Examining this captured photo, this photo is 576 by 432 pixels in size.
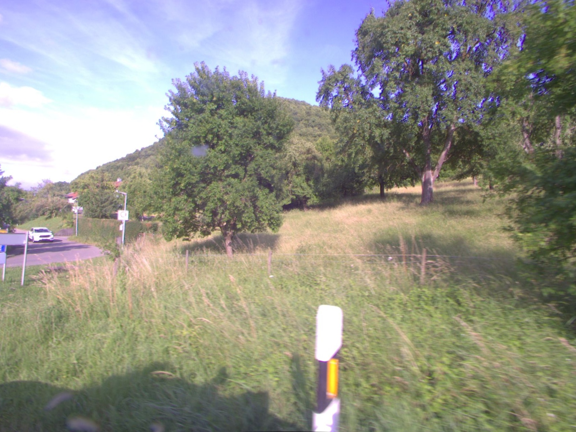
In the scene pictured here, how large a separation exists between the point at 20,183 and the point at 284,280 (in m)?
26.2

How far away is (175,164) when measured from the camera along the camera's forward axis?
12.6 m

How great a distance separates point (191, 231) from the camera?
1627cm

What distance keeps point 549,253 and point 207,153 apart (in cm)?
1045

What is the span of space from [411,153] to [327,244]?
15067 millimetres

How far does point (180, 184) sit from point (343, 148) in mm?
14779

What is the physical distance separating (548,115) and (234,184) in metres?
9.67

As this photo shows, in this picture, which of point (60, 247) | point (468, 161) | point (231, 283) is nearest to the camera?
point (231, 283)

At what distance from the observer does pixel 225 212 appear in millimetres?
15719

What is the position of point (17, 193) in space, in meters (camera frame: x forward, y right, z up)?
(23.84, -18.36, 1.44)

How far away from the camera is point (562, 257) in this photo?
4.97 m

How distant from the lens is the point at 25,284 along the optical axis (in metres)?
10.7

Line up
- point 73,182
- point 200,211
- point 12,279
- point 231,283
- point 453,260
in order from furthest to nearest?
point 73,182, point 200,211, point 12,279, point 453,260, point 231,283

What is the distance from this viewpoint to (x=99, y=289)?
20.8ft

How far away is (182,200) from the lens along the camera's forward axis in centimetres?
1294

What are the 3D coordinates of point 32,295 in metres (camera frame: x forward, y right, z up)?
(9.00, -6.56, -1.97)

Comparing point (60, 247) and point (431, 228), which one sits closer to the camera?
point (431, 228)

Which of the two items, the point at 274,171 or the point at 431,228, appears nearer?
the point at 274,171

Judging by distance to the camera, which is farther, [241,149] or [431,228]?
[431,228]

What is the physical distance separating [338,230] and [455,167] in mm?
17081

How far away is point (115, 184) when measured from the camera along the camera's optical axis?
65.6 m

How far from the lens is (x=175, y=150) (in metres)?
13.0

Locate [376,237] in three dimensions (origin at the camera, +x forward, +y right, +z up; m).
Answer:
(17.56, 4.37, -1.03)
